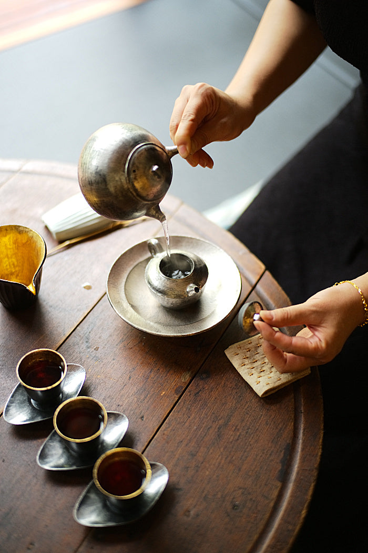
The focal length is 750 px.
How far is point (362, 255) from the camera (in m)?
1.18
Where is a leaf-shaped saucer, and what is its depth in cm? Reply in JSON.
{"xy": [132, 507], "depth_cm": 85.4}
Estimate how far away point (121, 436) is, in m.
0.91
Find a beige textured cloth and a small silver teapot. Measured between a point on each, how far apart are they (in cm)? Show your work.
Beige textured cloth: at (259, 366), depth ~ 98.2 cm
Small silver teapot: at (125, 173), depth ~ 89.5 cm
Offset across the image ~ 29.6 cm
Depth offset = 98.2 - 89.5 = 8.7 cm
Total distance = sqrt(offset across the image**2 + depth offset**2) = sqrt(29.6**2 + 8.7**2) = 30.9 cm
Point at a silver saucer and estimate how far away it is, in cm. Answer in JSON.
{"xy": [163, 318], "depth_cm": 102.2}
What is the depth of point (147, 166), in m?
0.90
